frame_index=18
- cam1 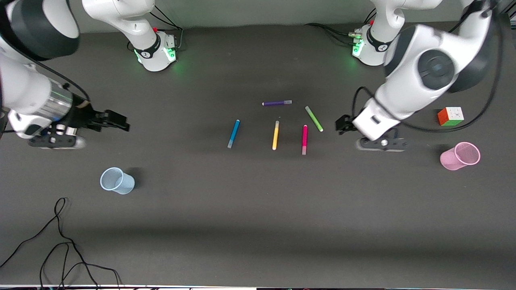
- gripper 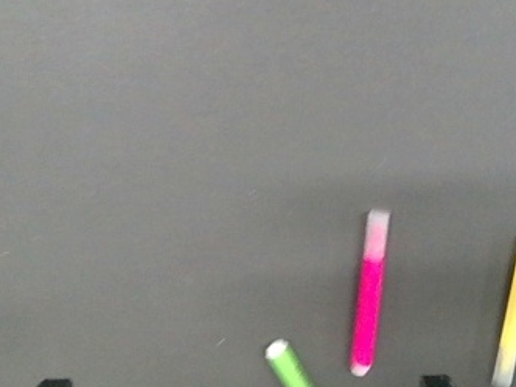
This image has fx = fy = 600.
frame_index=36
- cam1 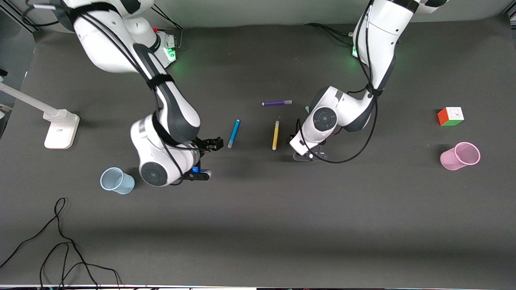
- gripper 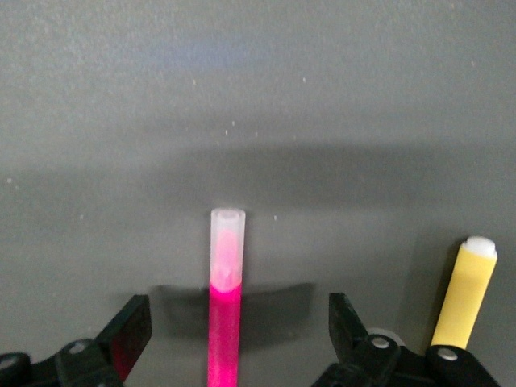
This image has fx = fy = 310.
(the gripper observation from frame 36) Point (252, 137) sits 13.9 centimetres from the camera.
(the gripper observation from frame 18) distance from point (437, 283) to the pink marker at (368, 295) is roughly 5.8 centimetres
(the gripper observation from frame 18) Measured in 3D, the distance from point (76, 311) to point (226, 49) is 22.9 centimetres.
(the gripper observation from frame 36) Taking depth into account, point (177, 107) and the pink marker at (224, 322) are 10.6 centimetres apart.
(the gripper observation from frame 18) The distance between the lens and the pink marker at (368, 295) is 47.0 centimetres.
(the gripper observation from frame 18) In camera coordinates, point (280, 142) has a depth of 44.4 centimetres.
